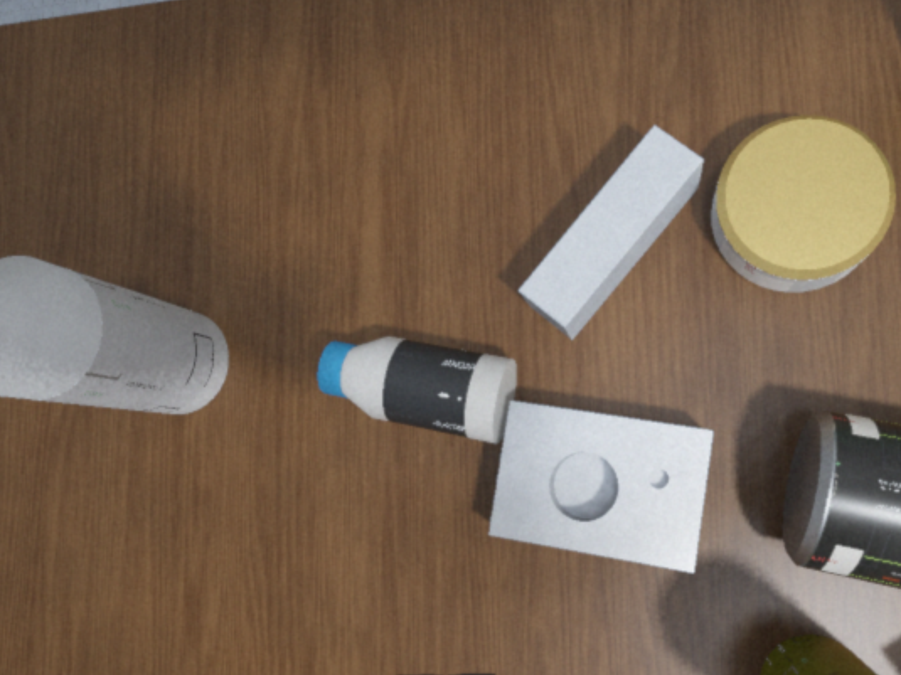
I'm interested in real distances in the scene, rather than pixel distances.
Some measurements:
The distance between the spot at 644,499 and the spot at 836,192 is 7.0 inches.
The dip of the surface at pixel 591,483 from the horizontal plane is 0°.
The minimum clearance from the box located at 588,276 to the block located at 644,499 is 1.6 inches.
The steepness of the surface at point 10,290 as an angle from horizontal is 61°.
